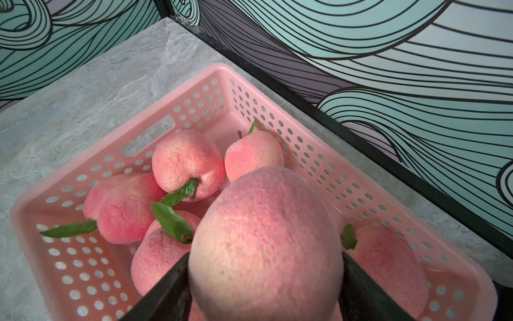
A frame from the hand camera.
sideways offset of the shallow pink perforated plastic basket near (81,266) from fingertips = Left by 16.8 cm
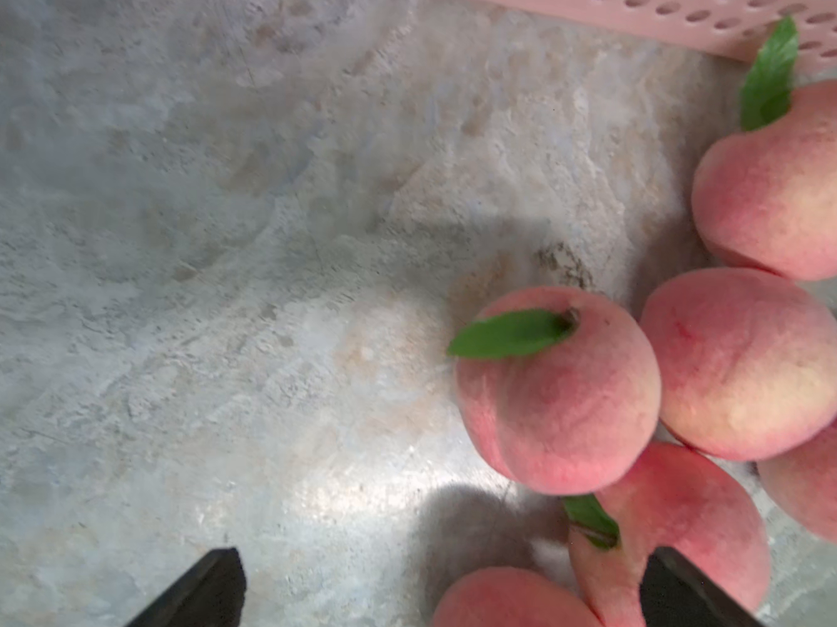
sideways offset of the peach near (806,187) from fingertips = Right by 13.4 cm
